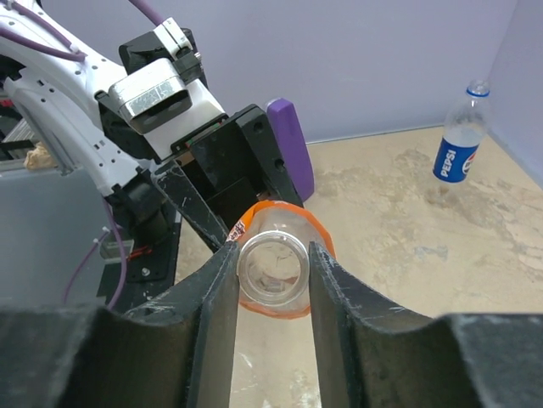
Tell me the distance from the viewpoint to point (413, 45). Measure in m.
0.720 metres

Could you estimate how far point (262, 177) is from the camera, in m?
0.247 metres

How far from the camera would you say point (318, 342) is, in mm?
113 millimetres

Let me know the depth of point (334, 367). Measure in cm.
8.3 centimetres

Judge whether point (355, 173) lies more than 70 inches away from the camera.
no

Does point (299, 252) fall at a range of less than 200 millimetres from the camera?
yes

